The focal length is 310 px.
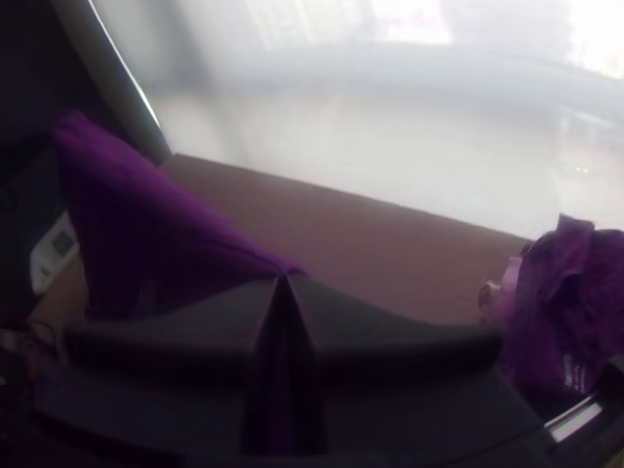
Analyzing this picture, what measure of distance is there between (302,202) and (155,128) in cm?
101.8

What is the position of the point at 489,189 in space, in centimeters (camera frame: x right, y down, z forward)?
(34.6, -7.6, 52.8)

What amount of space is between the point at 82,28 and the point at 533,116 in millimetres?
1684

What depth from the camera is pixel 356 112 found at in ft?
1.913

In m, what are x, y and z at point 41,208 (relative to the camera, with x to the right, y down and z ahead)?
(-1.457, -0.090, 1.204)

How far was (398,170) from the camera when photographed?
2.101 ft

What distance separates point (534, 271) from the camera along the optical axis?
0.261 meters

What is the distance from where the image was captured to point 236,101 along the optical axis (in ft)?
2.511

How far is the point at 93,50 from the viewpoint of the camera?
100.5 centimetres

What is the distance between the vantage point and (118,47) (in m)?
0.870

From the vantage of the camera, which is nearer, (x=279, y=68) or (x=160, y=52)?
(x=279, y=68)

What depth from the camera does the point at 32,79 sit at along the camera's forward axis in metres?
0.943

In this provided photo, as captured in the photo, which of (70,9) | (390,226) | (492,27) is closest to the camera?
(492,27)

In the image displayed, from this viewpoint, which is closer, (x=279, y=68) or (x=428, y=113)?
(x=428, y=113)

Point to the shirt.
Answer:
(150,227)

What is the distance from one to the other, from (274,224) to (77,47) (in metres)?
1.595

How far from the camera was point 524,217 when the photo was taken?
0.513m

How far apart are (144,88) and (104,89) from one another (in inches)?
22.02
